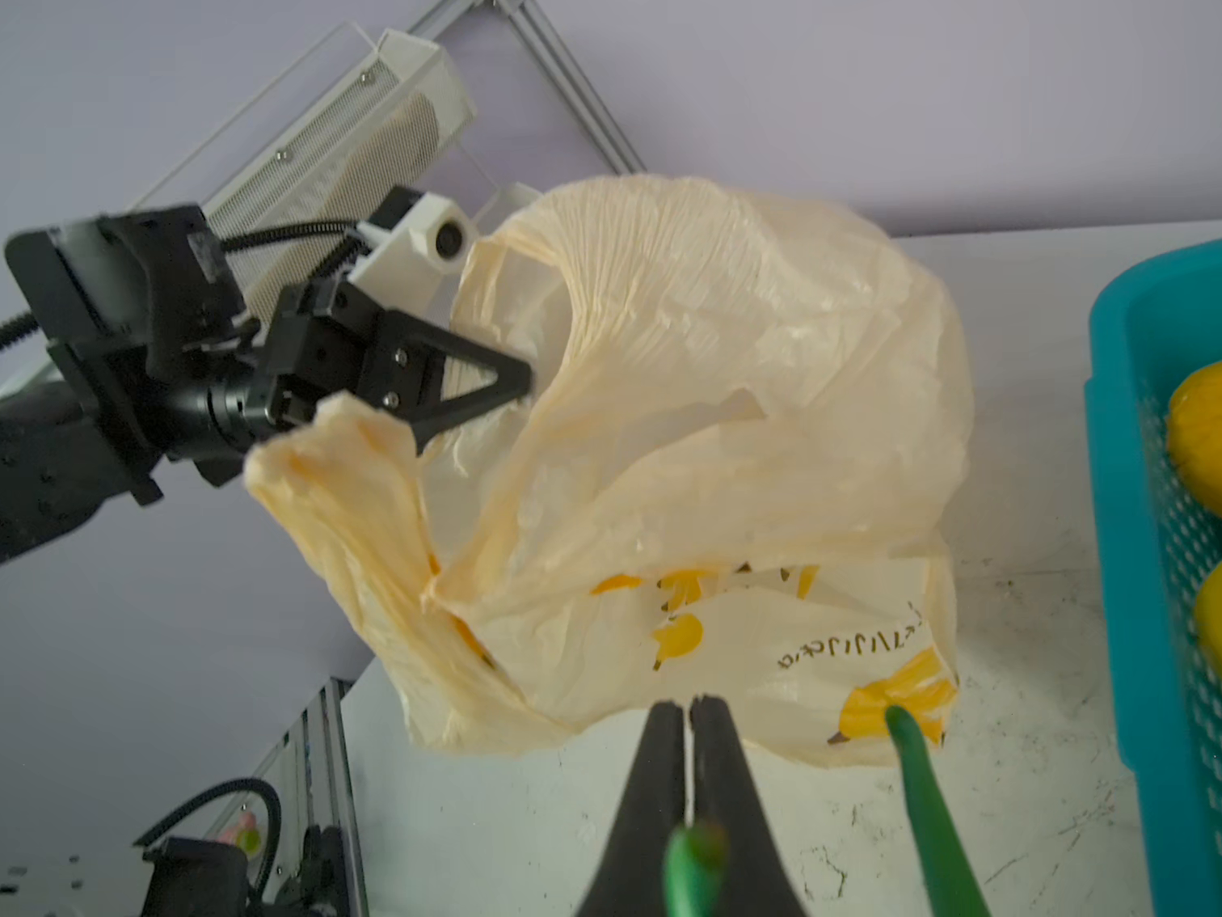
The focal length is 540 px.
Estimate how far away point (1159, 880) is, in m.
0.143
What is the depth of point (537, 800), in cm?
39.8
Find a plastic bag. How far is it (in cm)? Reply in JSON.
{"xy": [668, 530], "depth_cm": 15.1}
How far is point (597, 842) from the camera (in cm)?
35.2
